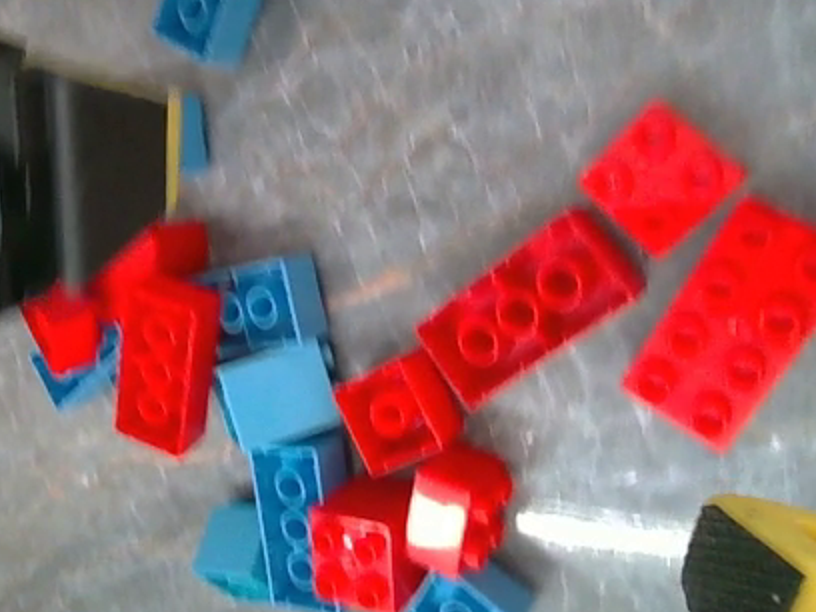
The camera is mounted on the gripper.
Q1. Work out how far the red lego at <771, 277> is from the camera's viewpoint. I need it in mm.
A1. The red lego at <771, 277> lies at roughly 200 millimetres from the camera.

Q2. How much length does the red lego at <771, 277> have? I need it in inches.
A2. Tip to tip, the red lego at <771, 277> measures about 2.5 inches.

